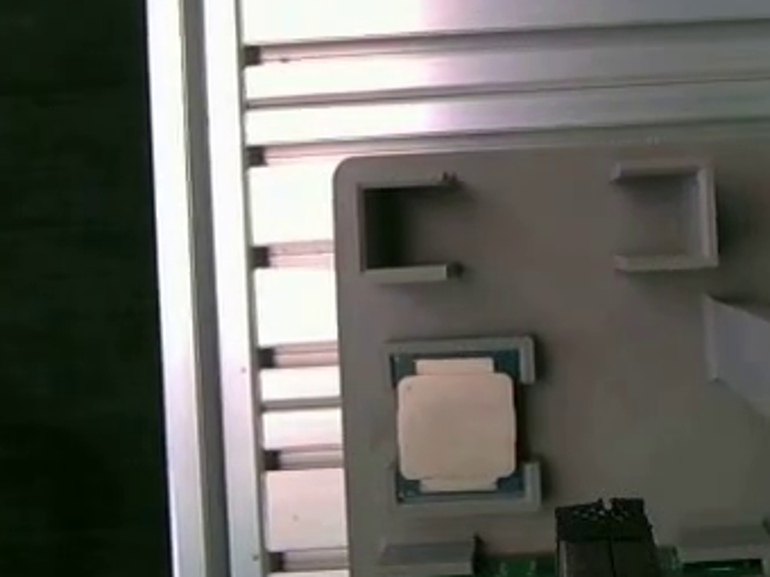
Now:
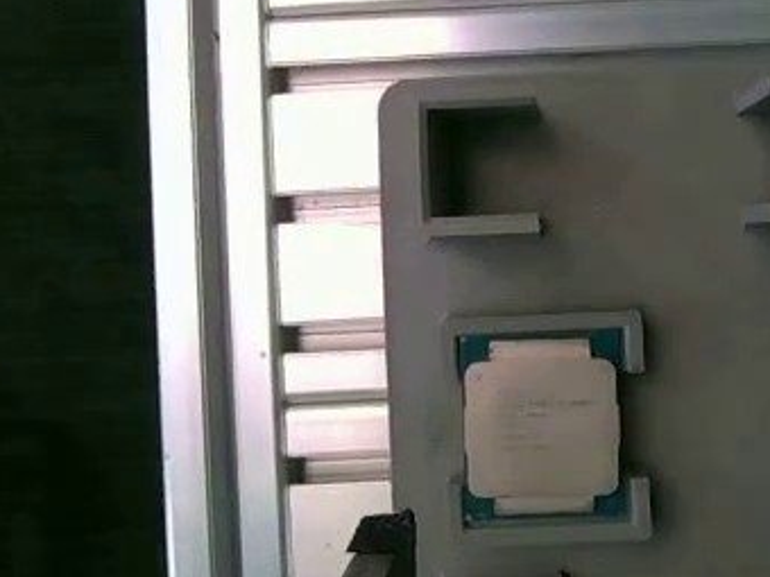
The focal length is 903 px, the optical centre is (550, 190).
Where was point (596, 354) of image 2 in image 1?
[498, 369]
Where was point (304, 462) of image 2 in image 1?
[279, 454]
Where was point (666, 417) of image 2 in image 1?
[556, 417]
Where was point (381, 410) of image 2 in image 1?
[337, 413]
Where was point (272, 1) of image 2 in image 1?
[250, 94]
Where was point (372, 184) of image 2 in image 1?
[329, 237]
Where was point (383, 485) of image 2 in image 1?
[338, 471]
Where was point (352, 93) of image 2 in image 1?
[316, 164]
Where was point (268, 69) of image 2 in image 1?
[247, 147]
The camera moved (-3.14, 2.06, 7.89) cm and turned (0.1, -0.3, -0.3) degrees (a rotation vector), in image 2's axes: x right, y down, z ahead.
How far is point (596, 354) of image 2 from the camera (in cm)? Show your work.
In image 1: (498, 369)
Lens distortion: small
With the camera's turn undone = (498, 369) rotated by (-0.1, 0.3, 0.3) degrees = (502, 370)
Parallax in x = 502 − 596 = -94 px
Pixels from centre = 502 − 550 = -48 px
Depth = (focal length × move right − pixels from centre × move ahead) ÷ parallax = (903 × (-3.14) − (-48) × 7.89) ÷ (-94) = (-2835.42 − (-378.72)) ÷ (-94) = -2456.7 ÷ (-94) = 26.1 cm
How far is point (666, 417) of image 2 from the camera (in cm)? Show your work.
In image 1: (556, 417)
Lens distortion: small
With the camera's turn undone = (556, 417) rotated by (-0.1, 0.3, 0.3) degrees = (560, 419)
Parallax in x = 560 − 666 = -106 px
Pixels from centre = 560 − 550 = 10 px
Depth = (focal length × move right − pixels from centre × move ahead) ÷ parallax = (903 × (-3.14) − 10 × 7.89) ÷ (-106) = (-2835.42 − 78.9) ÷ (-106) = -2914.32 ÷ (-106) = 27.5 cm
